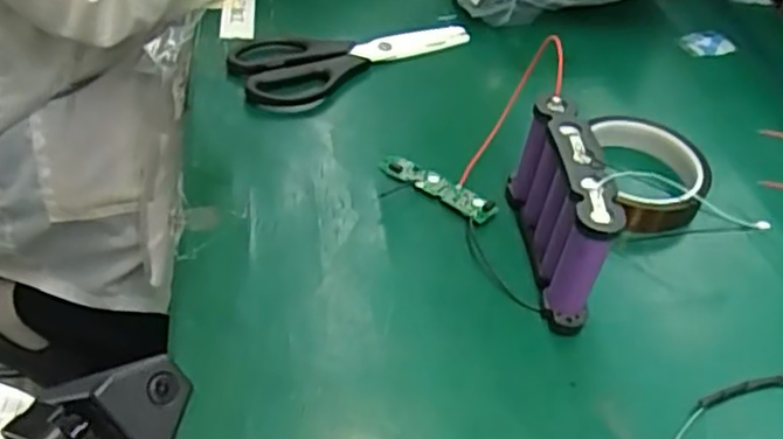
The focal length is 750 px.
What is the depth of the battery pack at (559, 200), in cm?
41.9
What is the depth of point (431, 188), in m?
0.476
